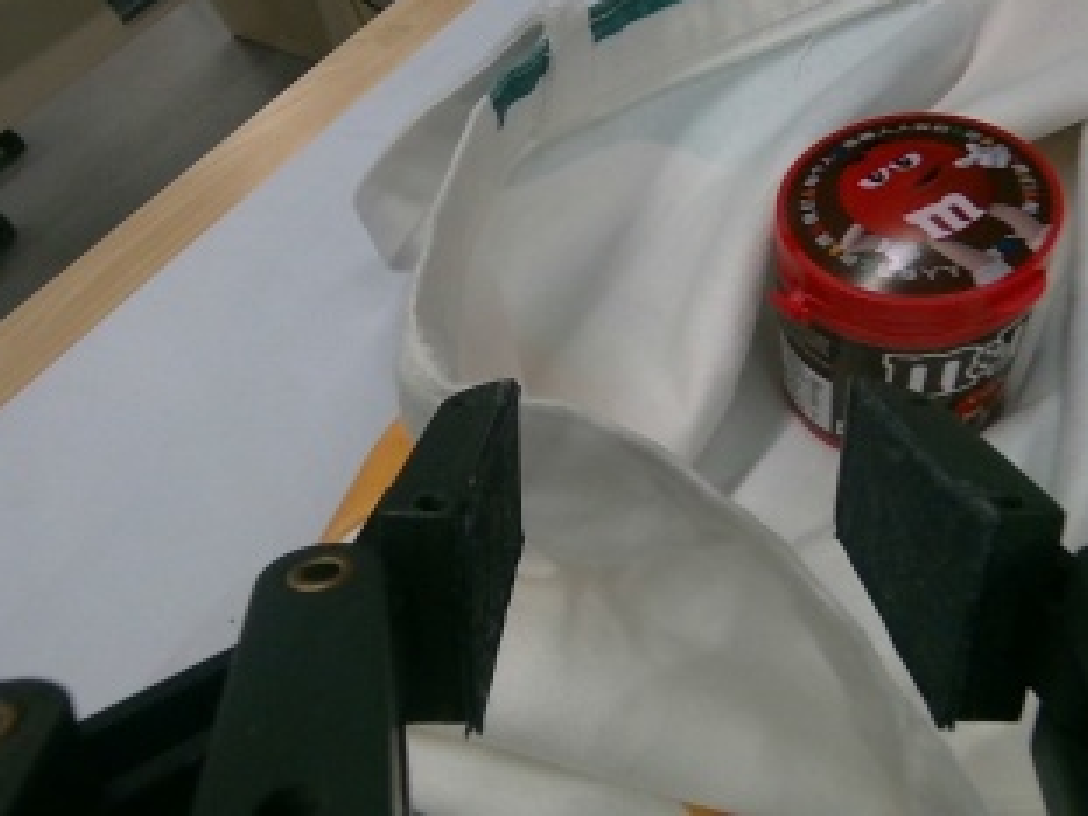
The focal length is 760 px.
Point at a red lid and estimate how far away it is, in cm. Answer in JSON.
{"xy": [918, 197], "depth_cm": 17.5}
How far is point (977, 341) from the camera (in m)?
0.17
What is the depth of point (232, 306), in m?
0.33
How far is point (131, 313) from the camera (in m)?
0.34
